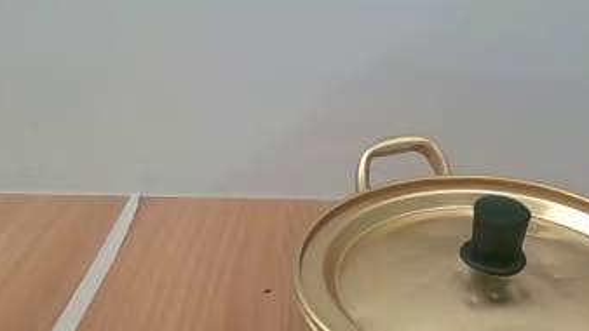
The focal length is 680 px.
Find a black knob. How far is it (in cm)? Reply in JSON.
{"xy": [497, 236], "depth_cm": 26.9}
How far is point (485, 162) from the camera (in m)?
0.480
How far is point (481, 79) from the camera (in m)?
0.448
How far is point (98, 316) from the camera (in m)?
0.365
